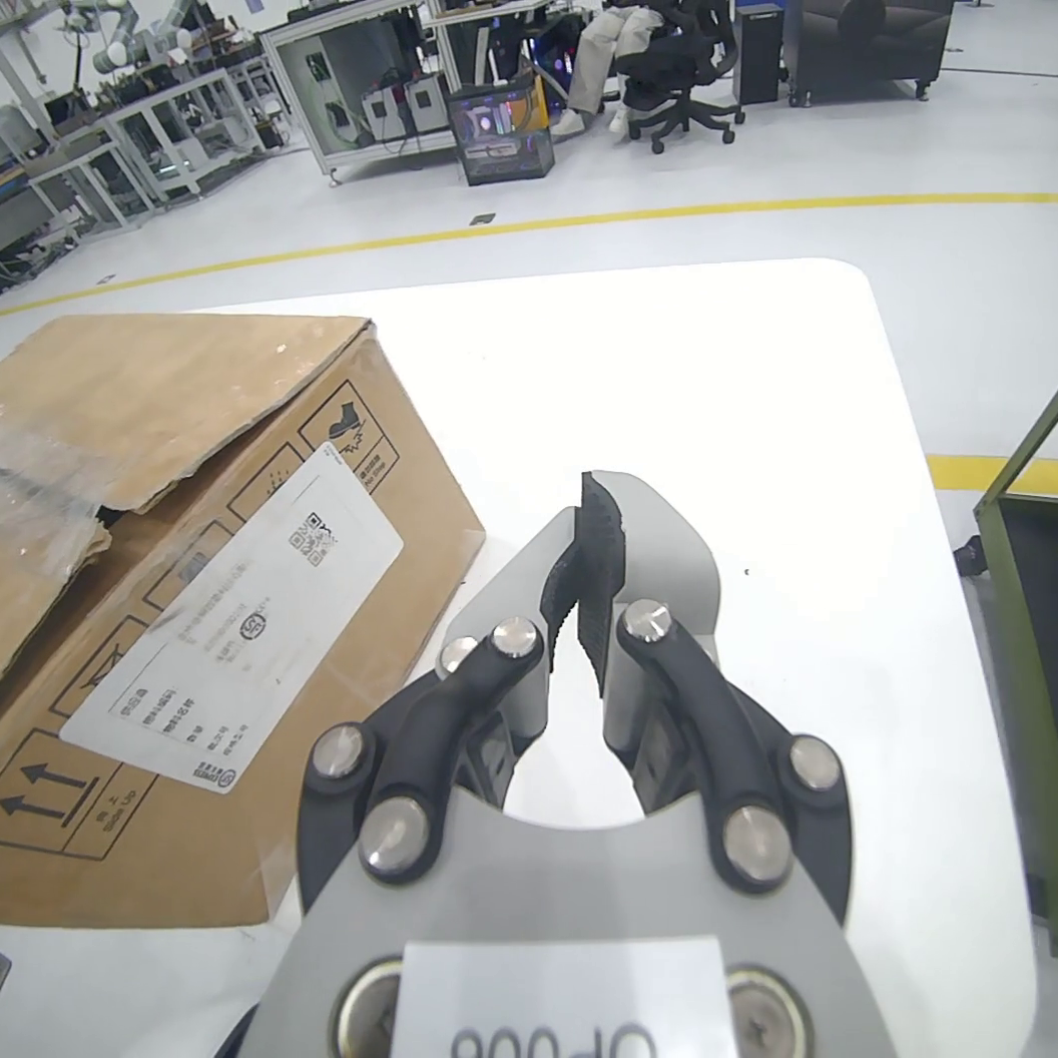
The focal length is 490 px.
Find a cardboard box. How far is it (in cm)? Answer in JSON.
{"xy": [121, 446], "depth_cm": 17.8}
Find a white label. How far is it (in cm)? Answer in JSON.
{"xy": [197, 695], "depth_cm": 16.8}
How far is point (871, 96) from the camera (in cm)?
271.1
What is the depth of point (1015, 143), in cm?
205.1
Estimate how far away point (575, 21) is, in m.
2.671
